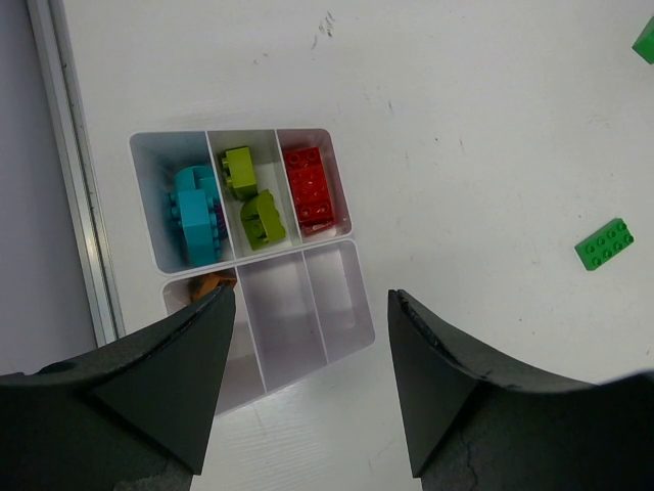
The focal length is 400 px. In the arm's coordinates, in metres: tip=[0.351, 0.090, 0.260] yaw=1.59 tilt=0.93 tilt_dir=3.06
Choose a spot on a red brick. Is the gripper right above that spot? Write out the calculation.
Red brick: at (310, 184)
Spot straight below the gripper: (286, 277)
Offset right in the picture ≈ 0.018 m
Offset up in the picture ≈ 0.083 m
Picture right, in the arm's axes = (cos(yaw), sin(yaw)) = (cos(1.59), sin(1.59)) = (-0.019, 1.000)
Picture up, in the arm's axes = (-sin(yaw), cos(yaw)) = (-1.000, -0.019)
Move = offset right × picture right + offset up × picture up = 0.018 × (-0.019, 1.000) + 0.083 × (-1.000, -0.019) = (-0.083, 0.016) m
New position = tip + move = (0.351, 0.090) + (-0.083, 0.016) = (0.268, 0.106) m
Distance to move = √((-0.083)² + 0.016²) = 0.085 m
Lined up (within 0.02 m)? 0.085 ≥ 0.02, so no
